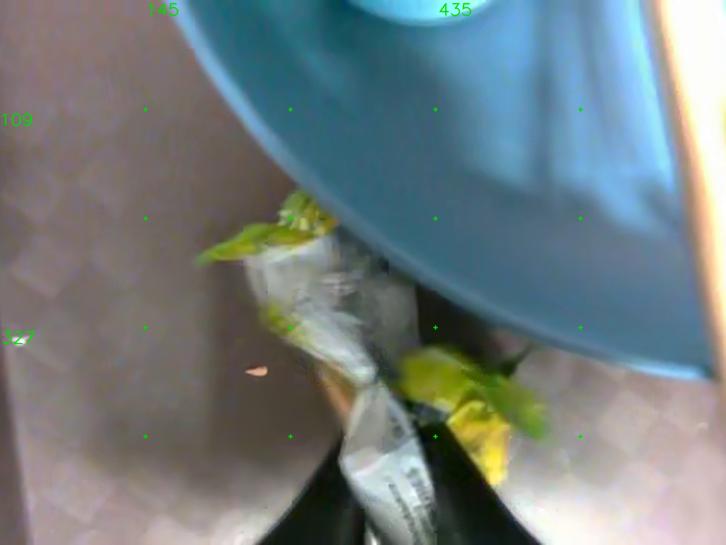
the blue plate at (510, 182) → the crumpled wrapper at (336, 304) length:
0.05 metres
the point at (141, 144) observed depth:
0.12 metres
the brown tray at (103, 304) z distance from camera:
0.12 metres
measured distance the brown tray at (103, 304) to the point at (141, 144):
0.04 metres
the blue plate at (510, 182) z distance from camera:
0.11 metres
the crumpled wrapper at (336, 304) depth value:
0.10 metres
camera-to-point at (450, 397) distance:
0.10 metres
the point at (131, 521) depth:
0.12 metres
